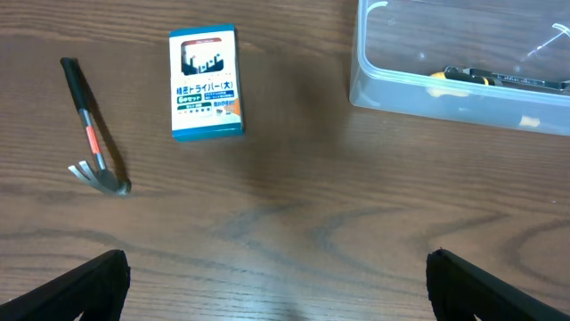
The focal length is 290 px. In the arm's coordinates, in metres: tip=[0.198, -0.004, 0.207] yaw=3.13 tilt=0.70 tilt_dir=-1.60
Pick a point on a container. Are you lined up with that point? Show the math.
Container: pixel (419, 36)
Spot straight below the gripper: (282, 241)
Error right in the image ≈ 0.171 m
Error up in the image ≈ 0.251 m
Image right, in the arm's axes = (cos(yaw), sin(yaw)) = (cos(3.13), sin(3.13)) = (-1.000, 0.012)
Image up, in the arm's axes = (-sin(yaw), cos(yaw)) = (-0.012, -1.000)
Move = error right * image right + error up * image up = 0.171 * (-1.000, 0.012) + 0.251 * (-0.012, -1.000) = (-0.174, -0.249) m
New position = tip + move = (0.198, -0.004) + (-0.174, -0.249) = (0.024, -0.253) m
Distance to move = sqrt((-0.174)^2 + (-0.249)^2) = 0.304 m
Lined up (within 0.02 m)? 0.304 >= 0.02, so no
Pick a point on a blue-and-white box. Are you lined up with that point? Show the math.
Blue-and-white box: pixel (205, 78)
Spot straight below the gripper: (282, 241)
Error right in the image ≈ -0.089 m
Error up in the image ≈ 0.177 m
Image right, in the arm's axes = (cos(yaw), sin(yaw)) = (cos(3.13), sin(3.13)) = (-1.000, 0.012)
Image up, in the arm's axes = (-sin(yaw), cos(yaw)) = (-0.012, -1.000)
Move = error right * image right + error up * image up = -0.089 * (-1.000, 0.012) + 0.177 * (-0.012, -1.000) = (0.087, -0.178) m
New position = tip + move = (0.198, -0.004) + (0.087, -0.178) = (0.285, -0.182) m
Distance to move = sqrt(0.087^2 + (-0.178)^2) = 0.198 m
Lined up (within 0.02 m)? 0.198 >= 0.02, so no
